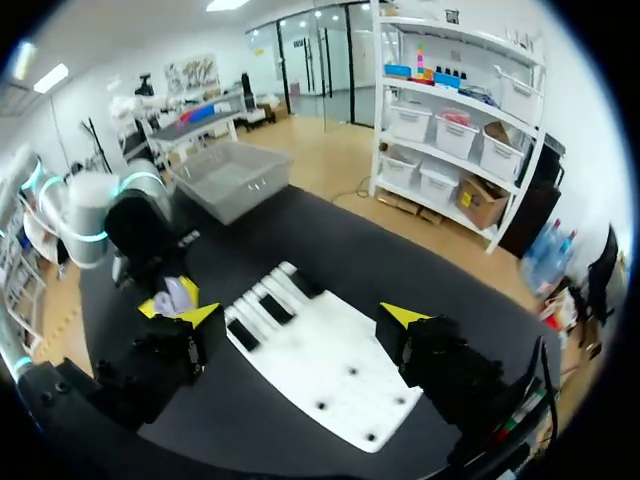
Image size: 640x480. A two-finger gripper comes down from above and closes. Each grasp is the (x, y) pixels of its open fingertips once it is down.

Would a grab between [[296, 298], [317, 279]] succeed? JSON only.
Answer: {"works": true}

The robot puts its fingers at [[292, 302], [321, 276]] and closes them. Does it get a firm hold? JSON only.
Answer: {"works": true}

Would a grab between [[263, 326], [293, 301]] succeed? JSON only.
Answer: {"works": true}

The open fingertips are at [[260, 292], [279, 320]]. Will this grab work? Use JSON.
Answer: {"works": false, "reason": "slips"}

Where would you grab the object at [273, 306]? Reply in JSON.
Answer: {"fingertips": [[267, 322], [287, 303]]}

